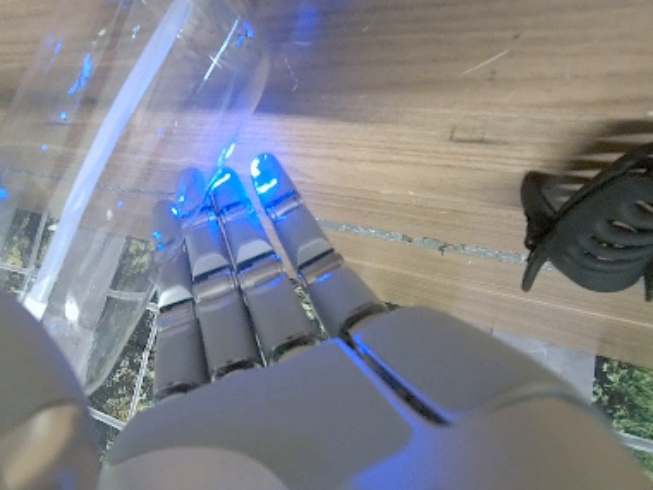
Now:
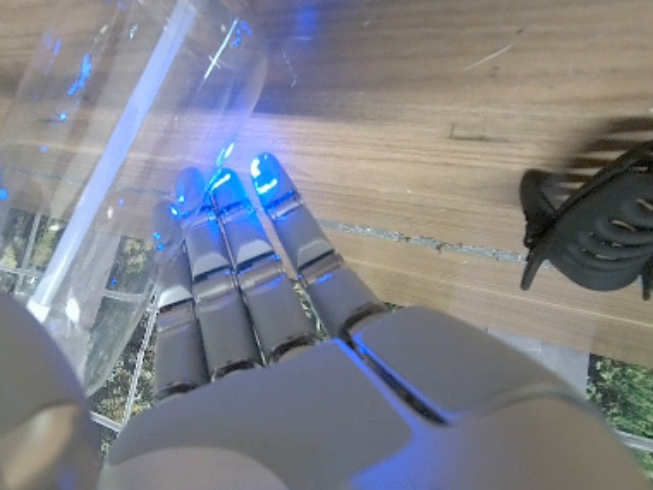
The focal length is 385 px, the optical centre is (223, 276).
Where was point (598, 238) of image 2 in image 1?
[599, 239]
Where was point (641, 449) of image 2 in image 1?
[649, 452]
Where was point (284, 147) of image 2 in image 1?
[286, 149]
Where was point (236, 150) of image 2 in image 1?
[237, 151]
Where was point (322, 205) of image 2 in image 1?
[325, 207]
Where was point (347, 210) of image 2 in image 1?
[350, 211]
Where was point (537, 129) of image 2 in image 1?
[535, 132]
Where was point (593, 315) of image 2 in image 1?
[599, 316]
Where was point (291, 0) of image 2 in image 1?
[291, 7]
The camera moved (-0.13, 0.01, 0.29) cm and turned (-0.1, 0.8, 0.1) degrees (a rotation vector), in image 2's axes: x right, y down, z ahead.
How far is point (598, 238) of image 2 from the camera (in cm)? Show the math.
Same point in image 1: (599, 239)
Lens distortion: small
Corrected for the turn = (599, 239) rotated by (0.1, -0.8, -0.1) degrees = (589, 238)
Disparity in x = 589 − 598 = -9 px, too small to triangulate
Depth ≈ 14.8 cm
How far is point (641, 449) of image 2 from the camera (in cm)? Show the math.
Same point in image 1: (649, 452)
Lens distortion: small, but non-square pixels can throw off triangulation
Depth ≈ 40.2 cm
